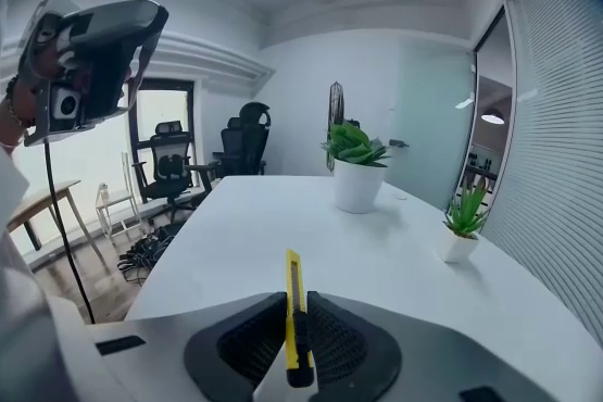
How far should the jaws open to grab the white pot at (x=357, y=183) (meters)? About 0.082 m.
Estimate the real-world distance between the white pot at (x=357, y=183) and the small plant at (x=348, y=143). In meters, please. I'd say 0.073 m.
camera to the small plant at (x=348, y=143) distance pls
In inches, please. It's roughly 10.8 in from the lens.
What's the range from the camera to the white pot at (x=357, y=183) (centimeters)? About 28.6 cm.
